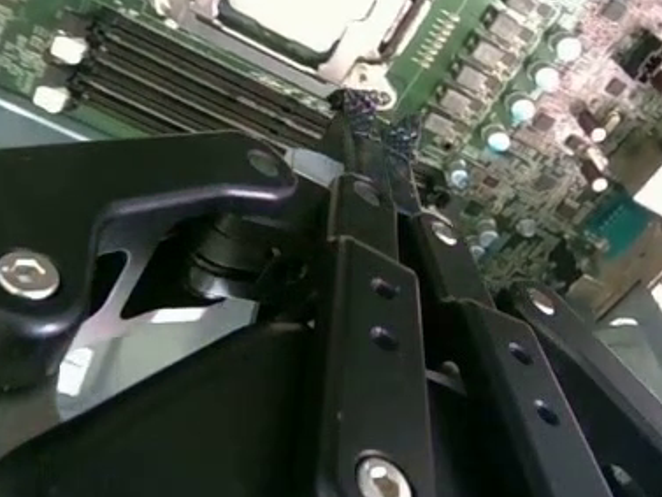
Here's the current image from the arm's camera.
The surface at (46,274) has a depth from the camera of 7.3 centimeters.
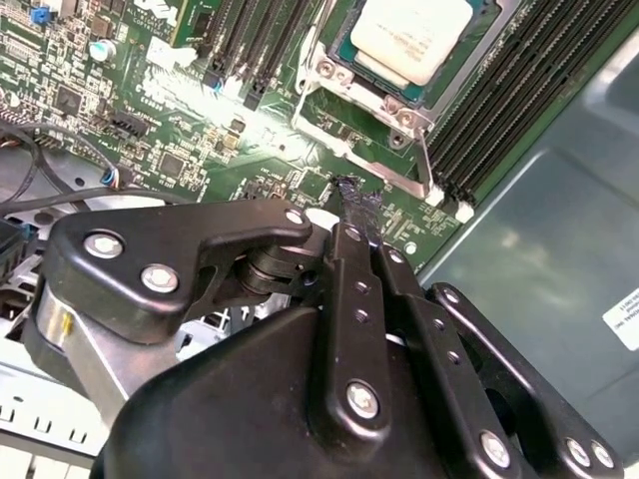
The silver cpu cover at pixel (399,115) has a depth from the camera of 19.6 centimeters.
